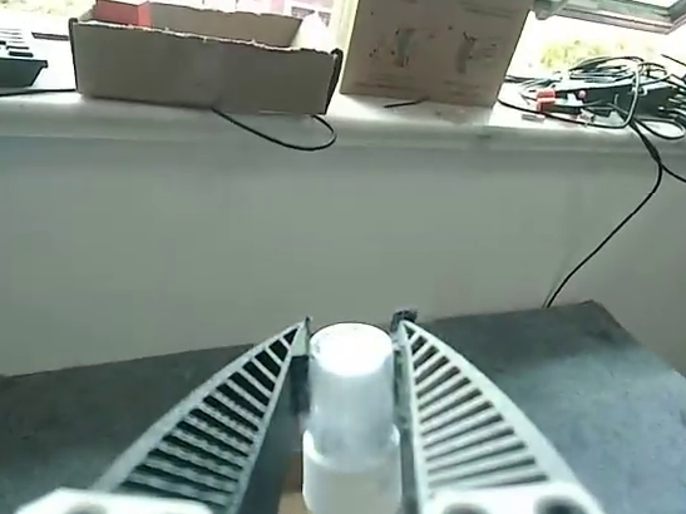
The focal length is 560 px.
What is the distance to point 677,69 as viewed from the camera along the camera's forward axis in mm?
831

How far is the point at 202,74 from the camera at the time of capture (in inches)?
16.54

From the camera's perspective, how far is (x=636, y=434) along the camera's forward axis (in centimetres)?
63.1

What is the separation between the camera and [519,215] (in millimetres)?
695

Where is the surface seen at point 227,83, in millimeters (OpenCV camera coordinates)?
(-88, -132, 429)

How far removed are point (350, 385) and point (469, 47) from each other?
534 millimetres

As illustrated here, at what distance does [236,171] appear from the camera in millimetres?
506

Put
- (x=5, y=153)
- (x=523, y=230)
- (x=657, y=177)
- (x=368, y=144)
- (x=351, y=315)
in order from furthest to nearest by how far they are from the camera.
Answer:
(x=657, y=177), (x=523, y=230), (x=351, y=315), (x=368, y=144), (x=5, y=153)

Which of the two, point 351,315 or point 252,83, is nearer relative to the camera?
point 252,83

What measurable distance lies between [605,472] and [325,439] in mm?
538

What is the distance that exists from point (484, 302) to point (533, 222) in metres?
0.121

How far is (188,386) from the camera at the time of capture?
55.7 centimetres

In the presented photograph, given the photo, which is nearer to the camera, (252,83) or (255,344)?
(252,83)

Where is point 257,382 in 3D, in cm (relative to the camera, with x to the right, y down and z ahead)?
(-1.7, 2.5, 11.4)

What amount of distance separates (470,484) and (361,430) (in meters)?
0.047

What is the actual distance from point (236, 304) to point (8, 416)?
22.0cm

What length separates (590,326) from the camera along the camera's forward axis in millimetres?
823

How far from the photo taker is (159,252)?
20.21 inches

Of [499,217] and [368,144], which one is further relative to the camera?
[499,217]

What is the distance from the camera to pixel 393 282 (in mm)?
658

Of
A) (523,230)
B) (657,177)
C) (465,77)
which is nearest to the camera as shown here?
(465,77)

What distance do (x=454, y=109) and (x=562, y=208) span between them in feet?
0.716

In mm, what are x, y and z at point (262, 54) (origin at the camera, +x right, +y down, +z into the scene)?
(-60, -151, 421)
